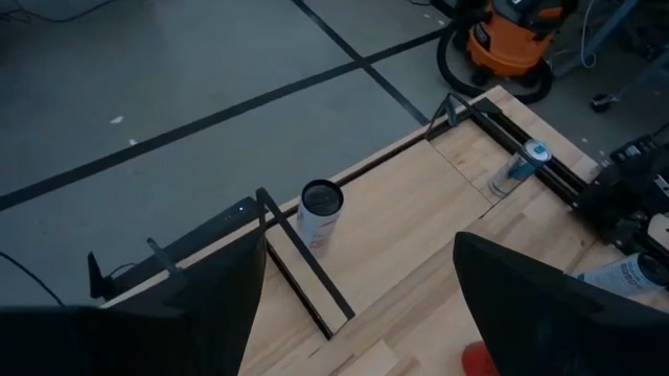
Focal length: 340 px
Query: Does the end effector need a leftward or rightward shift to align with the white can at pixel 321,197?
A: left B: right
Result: A
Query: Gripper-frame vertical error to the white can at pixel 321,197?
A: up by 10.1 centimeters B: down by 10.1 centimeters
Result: B
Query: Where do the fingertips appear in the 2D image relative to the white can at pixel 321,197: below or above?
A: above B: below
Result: B
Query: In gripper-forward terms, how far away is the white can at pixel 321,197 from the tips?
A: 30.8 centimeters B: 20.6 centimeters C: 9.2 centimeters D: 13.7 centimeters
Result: A
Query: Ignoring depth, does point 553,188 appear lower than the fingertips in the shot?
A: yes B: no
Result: B
